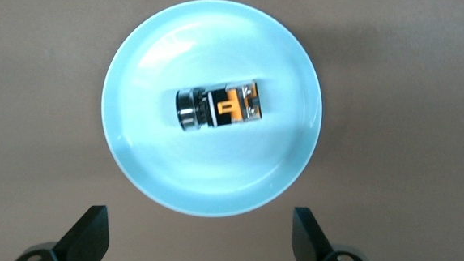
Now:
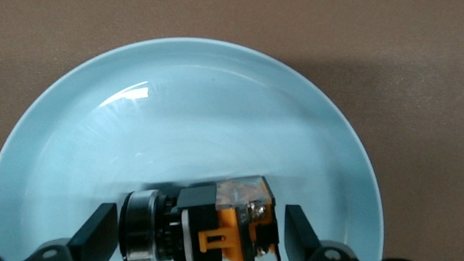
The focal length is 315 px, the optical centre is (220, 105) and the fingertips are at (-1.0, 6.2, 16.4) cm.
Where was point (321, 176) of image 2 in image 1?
[288, 79]
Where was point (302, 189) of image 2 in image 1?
[277, 85]
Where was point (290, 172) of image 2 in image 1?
[269, 76]
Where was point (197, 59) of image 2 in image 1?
[215, 13]
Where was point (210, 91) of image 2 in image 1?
[222, 31]
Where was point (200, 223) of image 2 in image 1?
[218, 98]
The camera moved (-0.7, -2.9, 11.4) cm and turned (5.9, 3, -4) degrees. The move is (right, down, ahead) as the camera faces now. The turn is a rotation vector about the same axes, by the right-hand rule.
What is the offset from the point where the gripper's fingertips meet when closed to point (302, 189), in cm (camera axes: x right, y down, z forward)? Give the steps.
In image 1: (277, 85)
Lens distortion: small
Corrected for the turn = (277, 85) rotated by (-5.9, -3, 4) degrees = (260, 121)
Shift in y = 121 - 189 = -68 px
Pixels from centre = 121 - 105 = 16 px
Depth = (focal length × move down - pixels from centre × move ahead) / shift = (315 × (-2.9) - 16 × 11.4) / (-68) = (-913.5 - 182.4) / (-68) = -1095.9 / (-68) = 16.1 cm
Right of the camera = (x - centre x) × depth / focal length = (302 - 220) × 16.1 / 315 = 4.2 cm
Down from the camera = (y - centre y) × depth / focal length = (189 - 105) × 16.1 / 315 = 4.3 cm
From the fingertips = (right, down, depth) - fingertips = (4.2, 4.3, 16.1) - (-1.0, 6.2, 16.4) = (5.2, -1.9, -0.3) cm
Is that point where the fingertips would close? no
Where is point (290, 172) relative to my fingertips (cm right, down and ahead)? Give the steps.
In image 1: (269, 76)
Lens distortion: small
Corrected for the turn = (269, 76) rotated by (-5.9, -3, 4) degrees = (253, 111)
Shift in y = 111 - 172 = -61 px
Pixels from centre = 111 - 105 = 6 px
Depth = (focal length × move down - pixels from centre × move ahead) / shift = (315 × (-2.9) - 6 × 11.4) / (-61) = (-913.5 - 68.4) / (-61) = -981.9 / (-61) = 16.1 cm
Right of the camera = (x - centre x) × depth / focal length = (290 - 220) × 16.1 / 315 = 3.6 cm
Down from the camera = (y - centre y) × depth / focal length = (172 - 105) × 16.1 / 315 = 3.4 cm
From the fingertips = (right, down, depth) - fingertips = (3.6, 3.4, 16.1) - (-1.0, 6.2, 16.4) = (4.6, -2.8, -0.3) cm
Is that point where the fingertips would close? no
